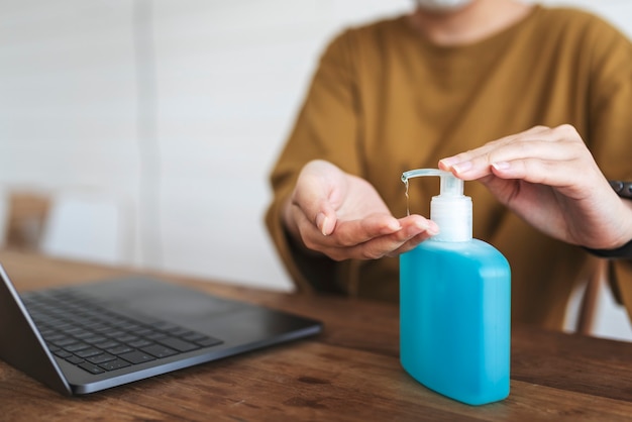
**Is the blue plastic bottle at pixel 454,304 or the laptop keyboard the nearer one? Tell me briefly.**
The blue plastic bottle is in front.

**the depth at the pump nozzle? Tell me briefly.**
Roughly 0.718 metres from the viewpoint.

**in the picture how much farther away the surface at 369,204 is than the surface at 443,202
Tell me briefly.**
by 0.144 metres

**Tell me the distance between the pump nozzle at pixel 447,205 and the keyboard key at pixel 178,344. Tell me briefly.**
Roughly 0.270 metres in a straight line.

**How much larger is the depth of the surface at 554,270 than that of the surface at 420,310? Tell me briefly.**
Something like 0.380 metres.

**How far does the camera sit from the keyboard key at pixel 178,344? Tell me briefly.**
Depth: 0.821 metres.

